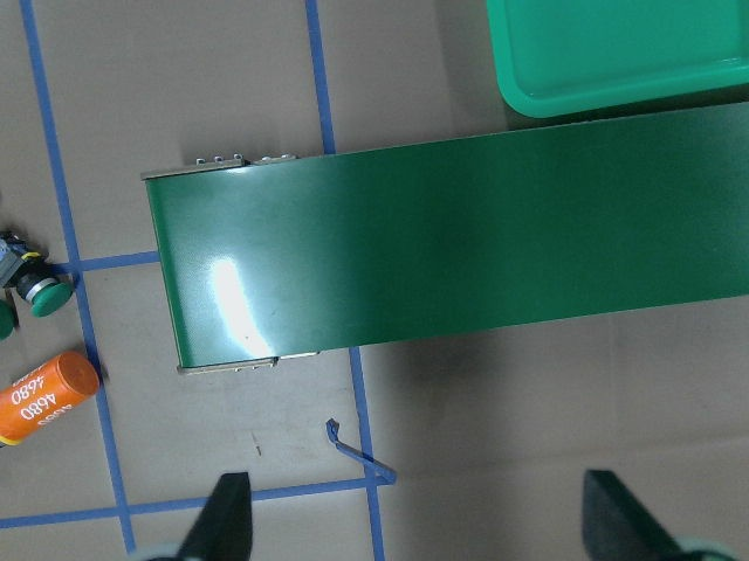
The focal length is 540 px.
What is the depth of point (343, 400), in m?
0.507
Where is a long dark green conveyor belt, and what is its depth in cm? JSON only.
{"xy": [468, 241], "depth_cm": 41.4}
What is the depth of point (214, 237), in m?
0.413
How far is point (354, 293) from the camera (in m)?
0.419
